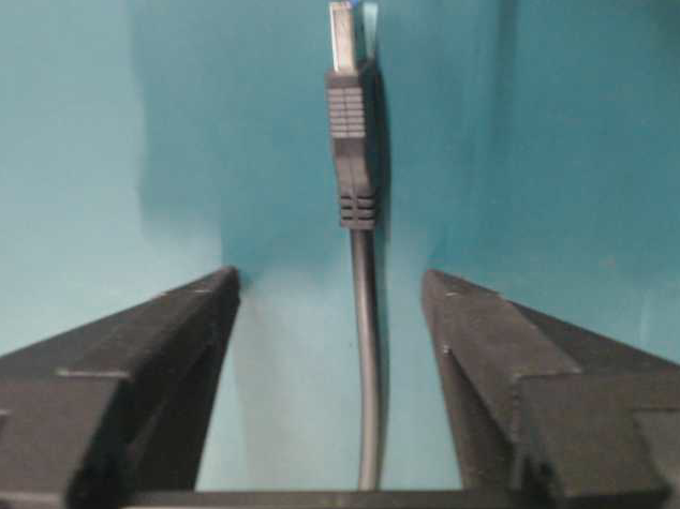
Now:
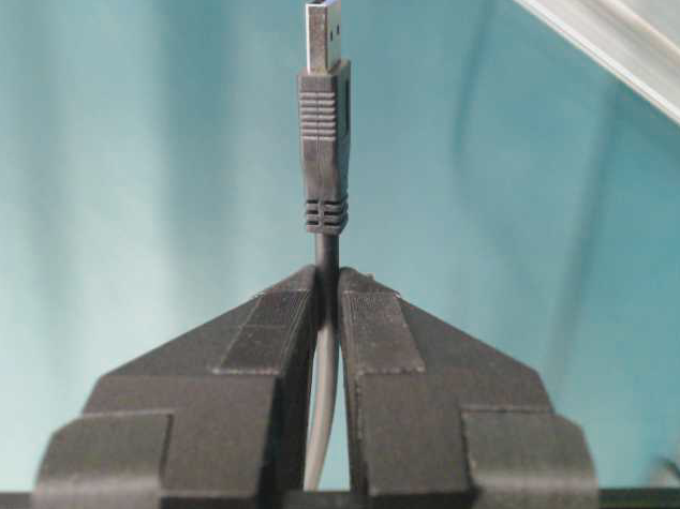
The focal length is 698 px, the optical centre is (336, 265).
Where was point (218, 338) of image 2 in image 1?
on the gripper
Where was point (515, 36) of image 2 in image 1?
out of view
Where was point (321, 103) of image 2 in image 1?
moved
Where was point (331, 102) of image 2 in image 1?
moved
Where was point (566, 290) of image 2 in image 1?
out of view
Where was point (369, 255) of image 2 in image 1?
out of view
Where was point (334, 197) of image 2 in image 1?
moved
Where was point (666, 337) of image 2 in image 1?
out of view
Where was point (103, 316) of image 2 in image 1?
out of view
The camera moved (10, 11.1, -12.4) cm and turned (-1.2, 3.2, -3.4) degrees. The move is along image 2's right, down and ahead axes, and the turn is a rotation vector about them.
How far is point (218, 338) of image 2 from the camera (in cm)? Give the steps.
In image 1: it moves with the camera, so can't triangulate
Estimated depth ≈ 10.0 cm
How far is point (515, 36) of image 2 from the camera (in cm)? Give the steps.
In image 1: out of view, so can't triangulate
Estimated depth ≈ 29.4 cm
